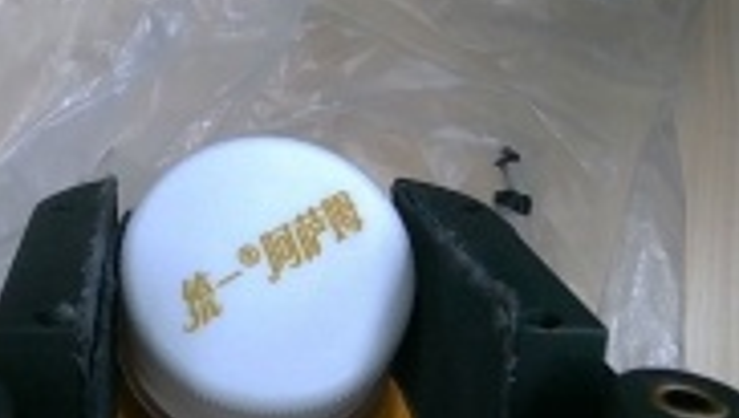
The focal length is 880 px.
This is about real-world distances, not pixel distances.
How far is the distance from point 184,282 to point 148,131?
128 millimetres

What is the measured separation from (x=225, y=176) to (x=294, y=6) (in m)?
0.165

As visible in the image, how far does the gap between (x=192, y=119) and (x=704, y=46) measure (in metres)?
0.192

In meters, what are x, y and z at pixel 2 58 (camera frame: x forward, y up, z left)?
(0.215, 0.039, 0.095)

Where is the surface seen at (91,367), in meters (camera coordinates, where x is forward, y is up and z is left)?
(0.076, -0.014, 0.025)

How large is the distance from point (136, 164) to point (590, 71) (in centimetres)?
13.8

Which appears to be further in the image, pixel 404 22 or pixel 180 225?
pixel 404 22

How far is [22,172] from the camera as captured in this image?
195mm

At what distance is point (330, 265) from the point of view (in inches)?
3.70

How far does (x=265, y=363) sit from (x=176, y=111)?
0.139 metres

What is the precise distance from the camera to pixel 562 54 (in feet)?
0.892

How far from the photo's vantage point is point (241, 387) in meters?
0.087

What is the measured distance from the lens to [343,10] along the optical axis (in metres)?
0.266

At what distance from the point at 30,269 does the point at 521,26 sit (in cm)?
21.0

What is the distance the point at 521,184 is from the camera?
0.841ft

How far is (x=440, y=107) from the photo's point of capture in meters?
0.268

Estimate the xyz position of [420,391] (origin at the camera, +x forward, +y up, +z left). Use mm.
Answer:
(97, -19, -5)

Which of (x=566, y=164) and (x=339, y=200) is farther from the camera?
(x=566, y=164)

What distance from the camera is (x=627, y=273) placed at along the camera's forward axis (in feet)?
0.723

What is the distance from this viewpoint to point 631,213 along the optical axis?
0.237 metres

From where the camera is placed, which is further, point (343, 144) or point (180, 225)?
point (343, 144)
